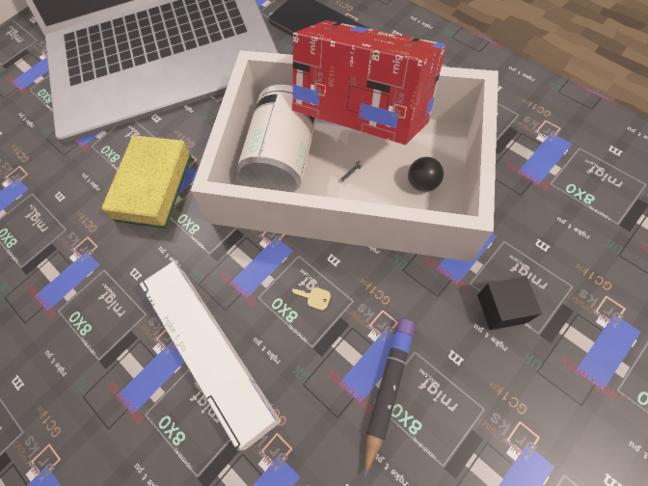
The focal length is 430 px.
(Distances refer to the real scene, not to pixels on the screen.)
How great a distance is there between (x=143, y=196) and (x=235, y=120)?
139mm

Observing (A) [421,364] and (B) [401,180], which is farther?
(B) [401,180]

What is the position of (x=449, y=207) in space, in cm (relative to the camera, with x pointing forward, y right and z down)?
(50.1, 14.3, -4.0)

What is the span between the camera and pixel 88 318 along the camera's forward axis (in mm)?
469

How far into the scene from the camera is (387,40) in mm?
419

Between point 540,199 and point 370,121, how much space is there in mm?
223

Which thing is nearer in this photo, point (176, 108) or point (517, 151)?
point (517, 151)

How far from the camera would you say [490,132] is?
1.490 ft

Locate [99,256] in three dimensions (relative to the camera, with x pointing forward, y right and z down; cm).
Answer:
(50.0, -26.5, 1.5)

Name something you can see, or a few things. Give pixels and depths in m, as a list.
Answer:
- ball [425,174]: 0.479 m
- sponge [148,181]: 0.501 m
- block [508,303]: 0.417 m
- laptop [141,56]: 0.615 m

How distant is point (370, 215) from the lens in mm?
422

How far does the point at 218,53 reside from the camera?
610mm

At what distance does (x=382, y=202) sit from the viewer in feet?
1.667

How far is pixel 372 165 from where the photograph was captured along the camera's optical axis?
1.739 feet

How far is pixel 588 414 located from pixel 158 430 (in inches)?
16.03

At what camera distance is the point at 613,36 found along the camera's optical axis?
156.4 centimetres

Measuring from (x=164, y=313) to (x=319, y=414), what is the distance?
7.19 inches

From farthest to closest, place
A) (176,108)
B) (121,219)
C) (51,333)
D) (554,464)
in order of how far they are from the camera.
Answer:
(176,108) → (121,219) → (51,333) → (554,464)
